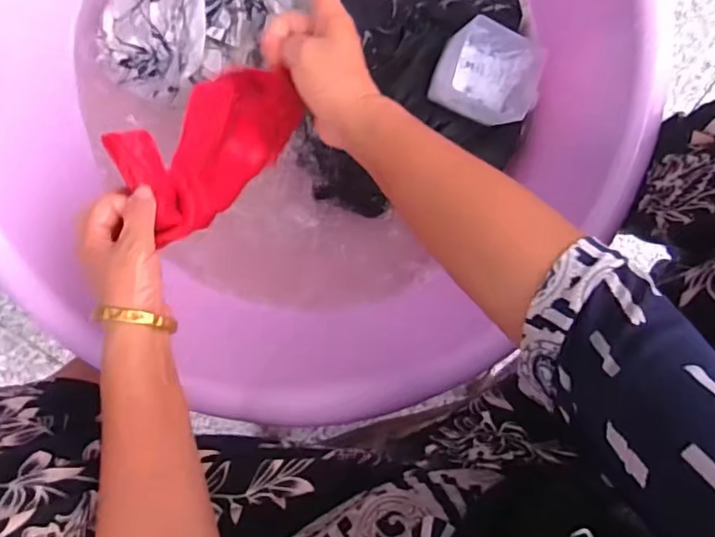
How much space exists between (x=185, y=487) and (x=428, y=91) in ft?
1.34

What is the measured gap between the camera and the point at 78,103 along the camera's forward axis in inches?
22.65

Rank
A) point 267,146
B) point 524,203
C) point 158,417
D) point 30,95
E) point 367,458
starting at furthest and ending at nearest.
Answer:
point 30,95 → point 267,146 → point 367,458 → point 158,417 → point 524,203

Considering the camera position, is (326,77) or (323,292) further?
(323,292)

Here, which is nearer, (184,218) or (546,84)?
(184,218)

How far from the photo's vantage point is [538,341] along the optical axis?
1.066ft

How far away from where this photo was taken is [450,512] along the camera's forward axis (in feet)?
1.16

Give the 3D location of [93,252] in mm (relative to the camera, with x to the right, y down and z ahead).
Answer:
(-187, -12, 408)

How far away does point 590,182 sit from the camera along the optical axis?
478 millimetres

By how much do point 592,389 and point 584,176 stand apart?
25.3cm

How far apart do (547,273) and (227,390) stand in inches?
10.86

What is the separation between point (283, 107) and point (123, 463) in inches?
11.28

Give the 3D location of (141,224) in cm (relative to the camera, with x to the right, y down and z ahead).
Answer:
(-15.5, -3.2, 41.3)

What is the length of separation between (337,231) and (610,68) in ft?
0.96

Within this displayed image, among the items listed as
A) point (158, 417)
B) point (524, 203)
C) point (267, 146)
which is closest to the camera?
point (524, 203)

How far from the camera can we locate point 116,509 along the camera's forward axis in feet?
1.14

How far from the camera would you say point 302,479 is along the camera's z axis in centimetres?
40.9

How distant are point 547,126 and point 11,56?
48.6 centimetres

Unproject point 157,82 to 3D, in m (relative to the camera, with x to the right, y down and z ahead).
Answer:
(-0.200, -0.186, 0.573)

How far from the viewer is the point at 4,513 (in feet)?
1.10

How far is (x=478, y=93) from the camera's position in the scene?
57.3 cm

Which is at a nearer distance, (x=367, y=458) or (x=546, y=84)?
(x=367, y=458)

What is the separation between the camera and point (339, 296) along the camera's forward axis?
2.011 feet
